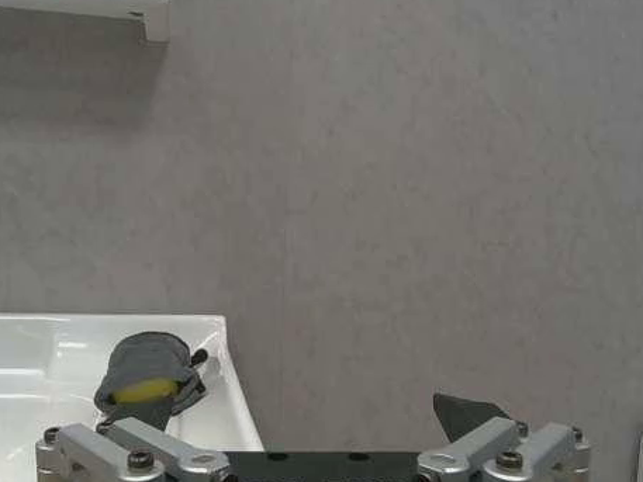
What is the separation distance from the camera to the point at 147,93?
0.717m

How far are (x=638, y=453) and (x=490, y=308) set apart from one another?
370 mm

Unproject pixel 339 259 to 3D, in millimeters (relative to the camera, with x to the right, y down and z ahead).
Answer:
(25, 27, 791)

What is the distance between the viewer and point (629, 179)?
90.4 centimetres

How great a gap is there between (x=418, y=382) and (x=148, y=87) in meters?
0.567

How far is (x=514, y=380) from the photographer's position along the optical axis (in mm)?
864

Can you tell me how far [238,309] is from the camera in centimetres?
75.4

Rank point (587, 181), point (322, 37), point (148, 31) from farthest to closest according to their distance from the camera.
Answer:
1. point (587, 181)
2. point (322, 37)
3. point (148, 31)

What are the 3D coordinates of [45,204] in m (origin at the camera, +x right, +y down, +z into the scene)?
(-0.354, -0.047, 0.684)

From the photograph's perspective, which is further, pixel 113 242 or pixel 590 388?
pixel 590 388

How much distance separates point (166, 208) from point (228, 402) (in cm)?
34.4

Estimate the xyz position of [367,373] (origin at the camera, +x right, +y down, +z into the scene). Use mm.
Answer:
(67, 195, 806)

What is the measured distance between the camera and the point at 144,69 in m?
0.715

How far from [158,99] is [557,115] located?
23.16 inches

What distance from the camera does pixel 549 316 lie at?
0.876 meters

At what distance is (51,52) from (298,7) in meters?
0.330

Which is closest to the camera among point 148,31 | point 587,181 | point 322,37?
point 148,31

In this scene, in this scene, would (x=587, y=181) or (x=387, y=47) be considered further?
(x=587, y=181)

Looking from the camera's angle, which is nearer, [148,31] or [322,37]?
[148,31]

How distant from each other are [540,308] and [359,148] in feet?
1.241

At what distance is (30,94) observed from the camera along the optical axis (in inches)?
26.71

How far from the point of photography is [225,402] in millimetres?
469

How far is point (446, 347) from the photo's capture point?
0.834 meters
